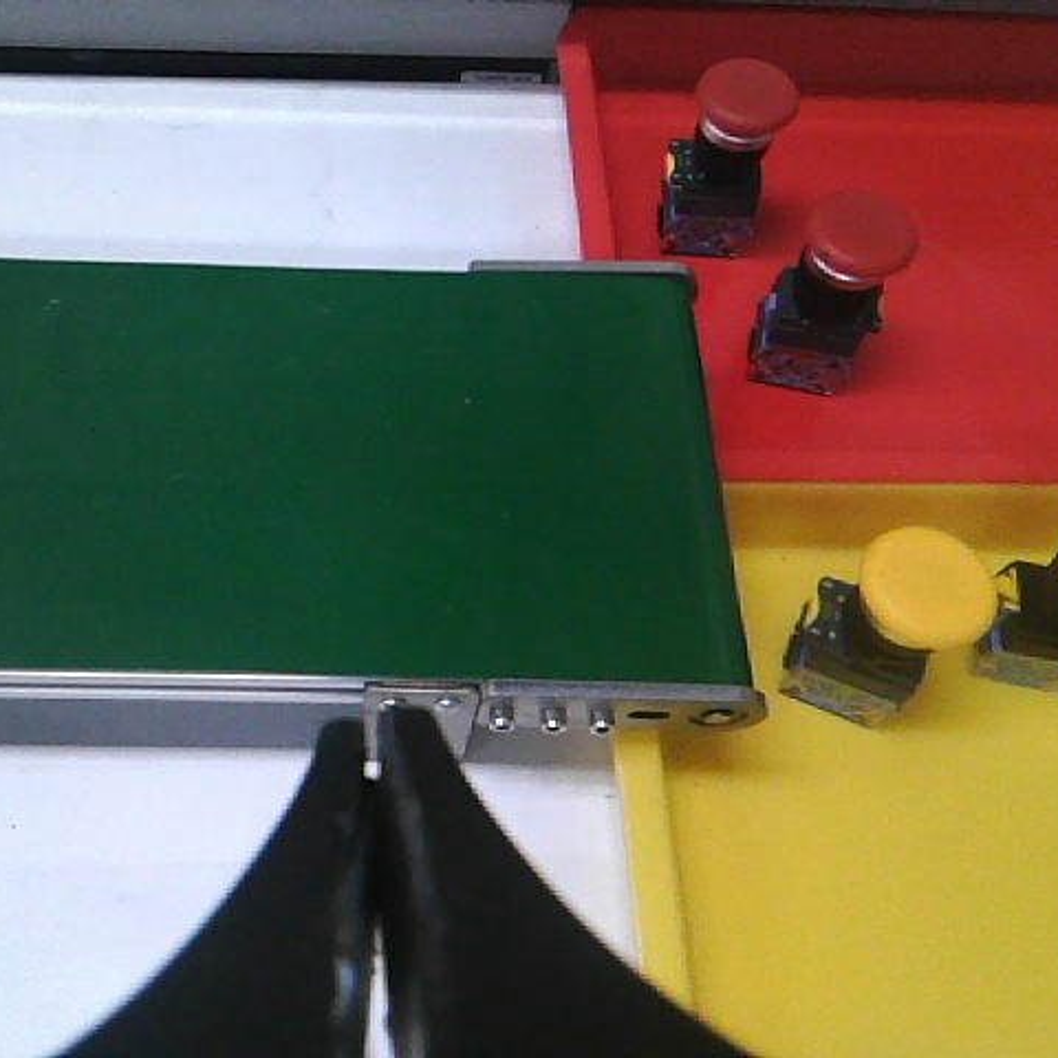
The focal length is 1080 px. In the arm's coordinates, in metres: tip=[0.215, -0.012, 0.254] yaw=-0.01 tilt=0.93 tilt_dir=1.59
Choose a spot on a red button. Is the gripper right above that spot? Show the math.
Red button: pixel (746, 98)
Where the gripper would land: (425, 1055)
Offset right in the picture ≈ 0.137 m
Offset up in the picture ≈ 0.306 m
Picture right, in the arm's axes = (cos(yaw), sin(yaw)) = (cos(-0.01), sin(-0.01)) = (1.000, -0.010)
Picture up, in the arm's axes = (-sin(yaw), cos(yaw)) = (0.010, 1.000)
Move = offset right × picture right + offset up × picture up = 0.137 × (1.000, -0.010) + 0.306 × (0.010, 1.000) = (0.140, 0.305) m
Goal = tip + move = (0.215, -0.012) + (0.140, 0.305) = (0.355, 0.293) m
Length of the move = √(0.140² + 0.305²) = 0.336 m
Lined up (within 0.02 m)? 0.336 ≥ 0.02, so no
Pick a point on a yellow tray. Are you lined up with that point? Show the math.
Yellow tray: pixel (854, 891)
Where the gripper would land: (425, 1055)
Offset right in the picture ≈ 0.136 m
Offset up in the picture ≈ 0.041 m
Picture right, in the arm's axes = (cos(yaw), sin(yaw)) = (cos(-0.01), sin(-0.01)) = (1.000, -0.010)
Picture up, in the arm's axes = (-sin(yaw), cos(yaw)) = (0.010, 1.000)
Move = offset right × picture right + offset up × picture up = 0.136 × (1.000, -0.010) + 0.041 × (0.010, 1.000) = (0.136, 0.040) m
Goal = tip + move = (0.215, -0.012) + (0.136, 0.040) = (0.351, 0.028) m
Length of the move = √(0.136² + 0.040²) = 0.142 m
Lined up (within 0.02 m)? 0.142 ≥ 0.02, so no
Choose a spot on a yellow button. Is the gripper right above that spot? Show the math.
Yellow button: pixel (929, 589)
Where the gripper would land: (425, 1055)
Offset right in the picture ≈ 0.150 m
Offset up in the picture ≈ 0.106 m
Picture right, in the arm's axes = (cos(yaw), sin(yaw)) = (cos(-0.01), sin(-0.01)) = (1.000, -0.010)
Picture up, in the arm's axes = (-sin(yaw), cos(yaw)) = (0.010, 1.000)
Move = offset right × picture right + offset up × picture up = 0.150 × (1.000, -0.010) + 0.106 × (0.010, 1.000) = (0.151, 0.104) m
Goal = tip + move = (0.215, -0.012) + (0.151, 0.104) = (0.366, 0.092) m
Length of the move = √(0.151² + 0.104²) = 0.183 m
Lined up (within 0.02 m)? 0.183 ≥ 0.02, so no
